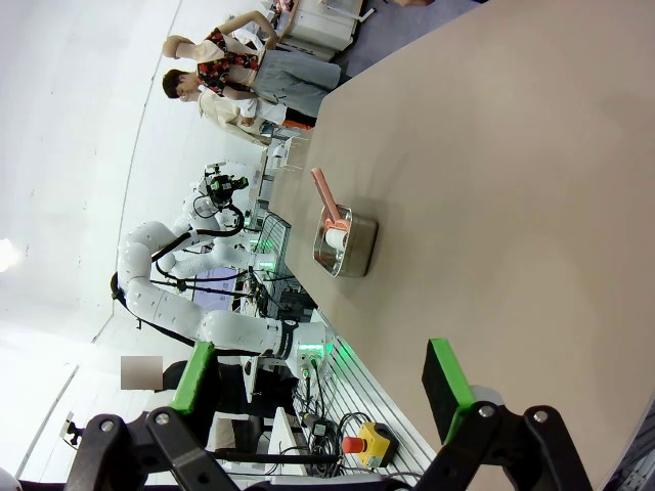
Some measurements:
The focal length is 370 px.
- the point at (411, 181) z distance from camera: 57 centimeters
- estimated 3D distance, the point at (334, 162) to the table seen at (512, 184): 65 centimeters
- the table seen at (512, 184) observed depth: 36 centimeters
- straight-line distance the point at (482, 347) to the point at (33, 147): 505 centimeters
- viewer distance to the point at (102, 94): 370 centimeters
- the point at (160, 63) depth value: 394 centimeters
- camera range to the point at (482, 347): 36 centimeters
